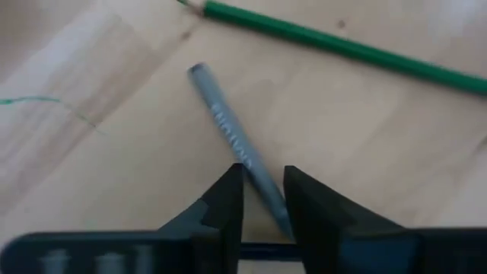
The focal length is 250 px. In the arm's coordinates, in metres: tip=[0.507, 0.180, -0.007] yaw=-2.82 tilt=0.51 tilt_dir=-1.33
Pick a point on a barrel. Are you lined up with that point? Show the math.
Barrel: at (255, 176)
Where the gripper would land: (266, 178)
Gap right in the image ≈ -0.006 m
Gap up in the image ≈ 0.000 m
Image right, in the arm's axes = (cos(yaw), sin(yaw)) = (cos(-2.82), sin(-2.82)) = (-0.949, -0.316)
Image up, in the arm's axes = (-sin(yaw), cos(yaw)) = (0.316, -0.949)
Move = gap right · image right + gap up · image up = -0.006 · (-0.949, -0.316) + 0.000 · (0.316, -0.949) = (0.006, 0.002) m
Target = tip + move = (0.507, 0.180) + (0.006, 0.002) = (0.513, 0.182) m
Distance to move = √(0.006² + 0.002²) = 0.006 m
Lined up (within 0.02 m)? 0.006 < 0.02, so yes
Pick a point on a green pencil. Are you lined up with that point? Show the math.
Green pencil: at (342, 47)
Where the gripper would land: (266, 178)
Gap right in the image ≈ 0.031 m
Gap up in the image ≈ 0.054 m
Image right, in the arm's axes = (cos(yaw), sin(yaw)) = (cos(-2.82), sin(-2.82)) = (-0.949, -0.316)
Image up, in the arm's axes = (-sin(yaw), cos(yaw)) = (0.316, -0.949)
Move = gap right · image right + gap up · image up = 0.031 · (-0.949, -0.316) + 0.054 · (0.316, -0.949) = (-0.012, -0.061) m
Target = tip + move = (0.507, 0.180) + (-0.012, -0.061) = (0.495, 0.119) m
Distance to move = √((-0.012)² + (-0.061)²) = 0.062 m
Lined up (within 0.02 m)? 0.062 ≥ 0.02, so no
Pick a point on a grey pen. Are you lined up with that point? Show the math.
Grey pen: at (221, 114)
Where the gripper would land: (266, 178)
Gap right in the image ≈ -0.019 m
Gap up in the image ≈ 0.024 m
Image right, in the arm's axes = (cos(yaw), sin(yaw)) = (cos(-2.82), sin(-2.82)) = (-0.949, -0.316)
Image up, in the arm's axes = (-sin(yaw), cos(yaw)) = (0.316, -0.949)
Move = gap right · image right + gap up · image up = -0.019 · (-0.949, -0.316) + 0.024 · (0.316, -0.949) = (0.026, -0.017) m
Target = tip + move = (0.507, 0.180) + (0.026, -0.017) = (0.533, 0.163) m
Distance to move = √(0.026² + (-0.017)²) = 0.031 m
Lined up (within 0.02 m)? 0.031 ≥ 0.02, so no
